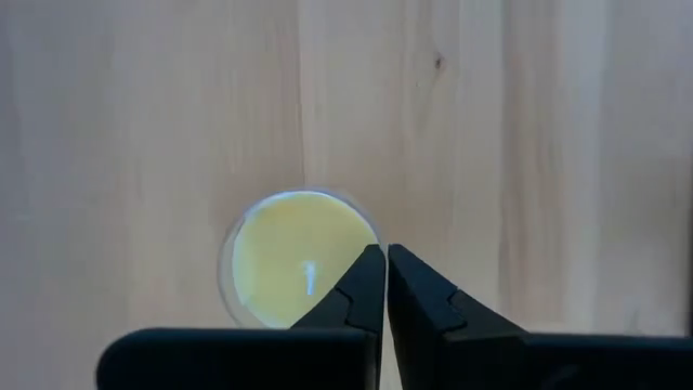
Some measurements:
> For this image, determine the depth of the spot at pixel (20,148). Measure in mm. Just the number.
171
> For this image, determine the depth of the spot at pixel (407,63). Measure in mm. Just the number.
162
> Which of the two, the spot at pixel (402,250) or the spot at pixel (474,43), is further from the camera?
spot at pixel (474,43)
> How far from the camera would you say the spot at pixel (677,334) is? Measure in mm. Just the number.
173
